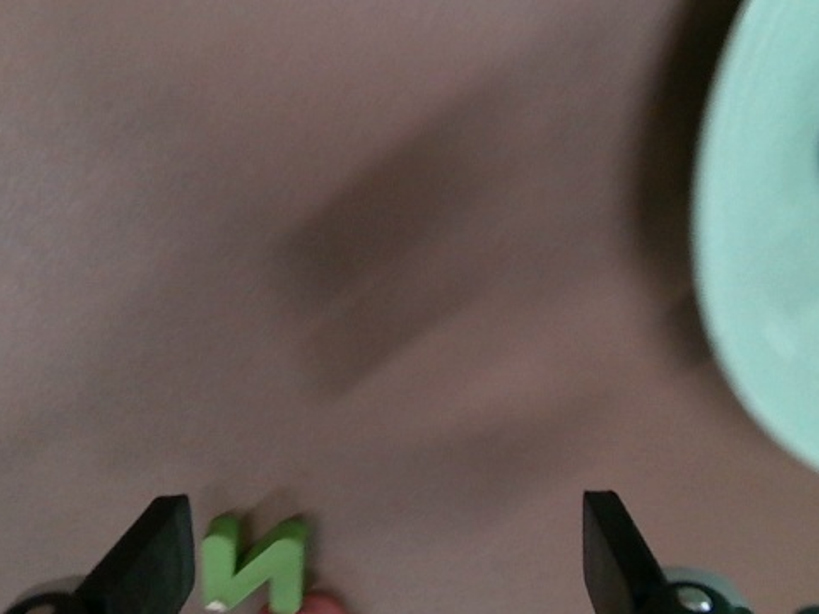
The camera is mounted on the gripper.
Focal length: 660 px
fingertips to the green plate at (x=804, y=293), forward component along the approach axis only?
0.016 m forward.
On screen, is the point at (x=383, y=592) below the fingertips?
Yes.
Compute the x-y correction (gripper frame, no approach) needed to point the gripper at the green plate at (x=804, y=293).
It's 0.110 m right and 0.050 m up in the gripper's frame.
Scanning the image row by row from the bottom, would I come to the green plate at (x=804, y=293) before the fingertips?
No.
